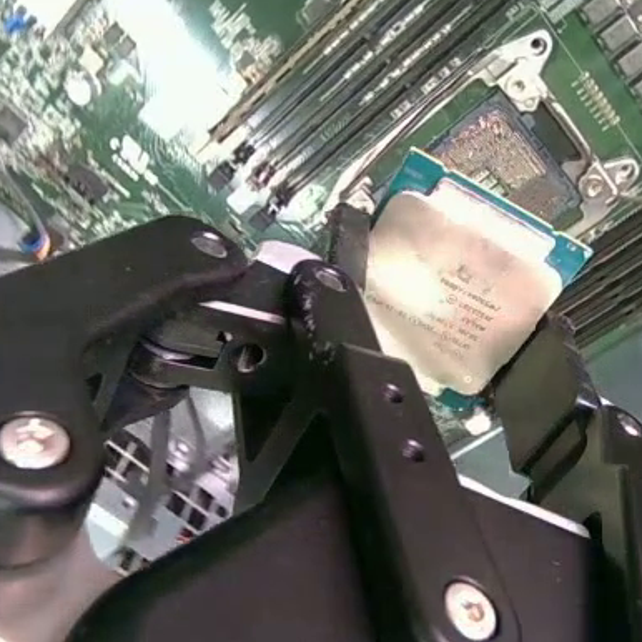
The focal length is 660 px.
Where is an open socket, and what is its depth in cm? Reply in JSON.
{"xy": [511, 153], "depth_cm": 23.5}
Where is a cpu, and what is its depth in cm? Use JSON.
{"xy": [473, 273], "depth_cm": 14.1}
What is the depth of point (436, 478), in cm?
7.5
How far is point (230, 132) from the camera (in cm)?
23.5
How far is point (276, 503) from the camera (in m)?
0.072
